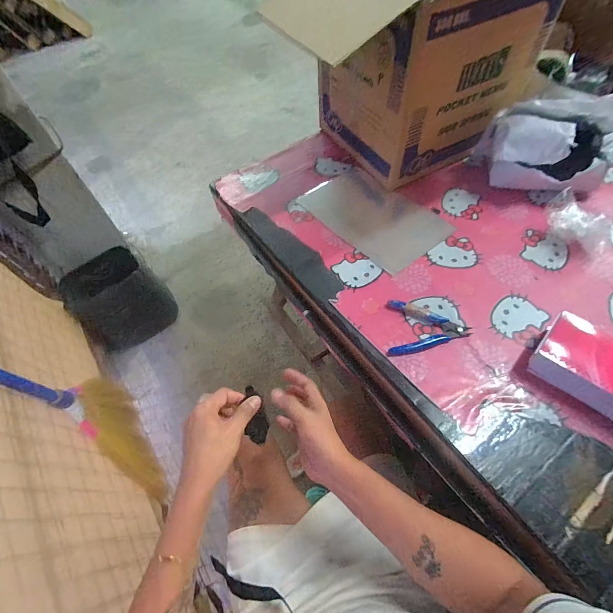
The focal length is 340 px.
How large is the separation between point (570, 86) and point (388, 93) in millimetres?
432

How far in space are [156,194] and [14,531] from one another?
6.730 ft

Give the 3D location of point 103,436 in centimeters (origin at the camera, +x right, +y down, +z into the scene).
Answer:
(-55.9, 36.0, 93.8)

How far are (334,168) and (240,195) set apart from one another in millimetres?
211

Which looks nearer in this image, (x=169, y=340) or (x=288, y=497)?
(x=288, y=497)

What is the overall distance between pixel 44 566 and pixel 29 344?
1.955 feet

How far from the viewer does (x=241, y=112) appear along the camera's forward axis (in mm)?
2303

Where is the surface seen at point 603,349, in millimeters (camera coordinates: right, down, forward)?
(376, 55, 430)

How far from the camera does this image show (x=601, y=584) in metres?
0.340

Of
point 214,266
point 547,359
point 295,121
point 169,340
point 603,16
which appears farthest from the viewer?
point 295,121

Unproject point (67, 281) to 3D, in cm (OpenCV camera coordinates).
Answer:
(-90.7, -9.3, 129.2)

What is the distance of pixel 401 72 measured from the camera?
1.684 ft

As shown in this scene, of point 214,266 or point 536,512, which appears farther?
point 214,266

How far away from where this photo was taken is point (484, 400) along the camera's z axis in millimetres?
447

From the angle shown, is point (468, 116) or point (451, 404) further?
point (468, 116)

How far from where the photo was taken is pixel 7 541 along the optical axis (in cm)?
50.2

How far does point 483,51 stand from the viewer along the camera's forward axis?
1.762 ft

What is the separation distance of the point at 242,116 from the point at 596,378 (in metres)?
2.455

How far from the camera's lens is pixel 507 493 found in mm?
388

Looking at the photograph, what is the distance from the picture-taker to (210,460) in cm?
36.9

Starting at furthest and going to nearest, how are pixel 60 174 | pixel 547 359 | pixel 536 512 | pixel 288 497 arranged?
pixel 60 174
pixel 288 497
pixel 547 359
pixel 536 512

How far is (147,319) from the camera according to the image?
1.517 m

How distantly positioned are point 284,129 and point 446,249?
6.594 ft
